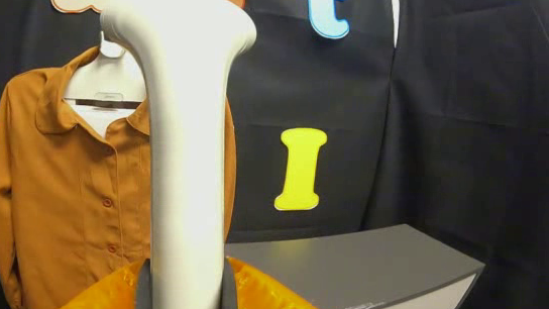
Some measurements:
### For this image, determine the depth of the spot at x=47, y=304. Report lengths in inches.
~17.5 in

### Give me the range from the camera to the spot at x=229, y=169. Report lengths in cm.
~57.2 cm

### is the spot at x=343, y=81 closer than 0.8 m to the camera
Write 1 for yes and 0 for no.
0

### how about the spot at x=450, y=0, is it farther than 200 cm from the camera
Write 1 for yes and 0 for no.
0

